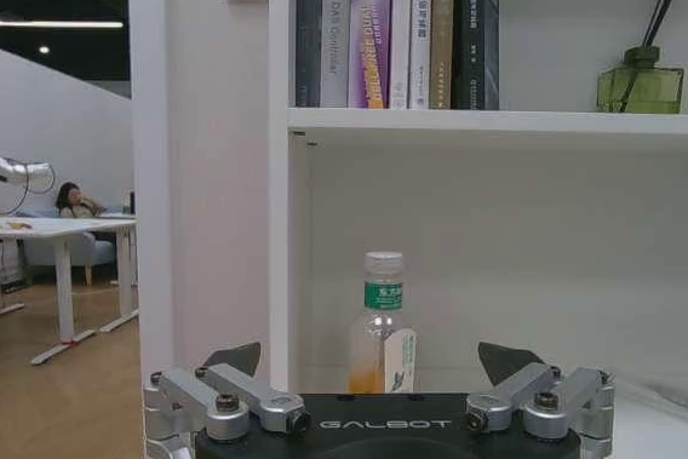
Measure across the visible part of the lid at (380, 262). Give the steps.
True size ~ 3.7 cm
Opposite edges: (365, 262), (402, 262)
Size in pixels = 402 - 365 = 37 px
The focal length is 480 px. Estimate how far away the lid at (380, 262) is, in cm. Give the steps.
Depth = focal length * true size / size in pixels = 480 * 3.7 / 37 = 48.0 cm
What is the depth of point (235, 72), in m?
0.659
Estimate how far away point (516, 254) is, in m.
0.671
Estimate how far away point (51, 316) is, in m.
3.374
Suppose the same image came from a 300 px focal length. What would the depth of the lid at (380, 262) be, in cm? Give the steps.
Depth = focal length * true size / size in pixels = 300 * 3.7 / 37 = 30.0 cm
